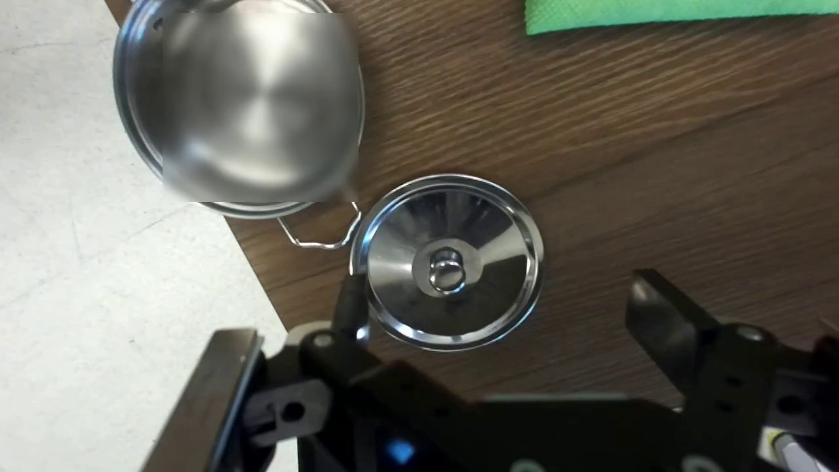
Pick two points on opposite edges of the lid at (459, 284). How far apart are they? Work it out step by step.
Real size ≈ 9.7 cm
Opposite edges: (411, 180), (488, 344)
Size in the image = √((488 - 411)² + (344 - 180)²) = 181 px
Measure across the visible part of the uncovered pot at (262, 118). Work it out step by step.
Real size ≈ 9.7 cm
Opposite edges: (124, 124), (362, 124)
Size in the image = 362 - 124 = 238 px
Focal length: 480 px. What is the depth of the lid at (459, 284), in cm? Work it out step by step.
Distance from the camera = focal length × real size / size in the image = 480 × 9.7 / 181 = 25.7 cm
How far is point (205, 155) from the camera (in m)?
0.220
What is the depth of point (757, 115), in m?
0.212
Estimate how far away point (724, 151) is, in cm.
21.8
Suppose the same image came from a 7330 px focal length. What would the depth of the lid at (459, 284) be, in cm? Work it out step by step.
Distance from the camera = focal length × real size / size in the image = 7330 × 9.7 / 181 = 392.8 cm
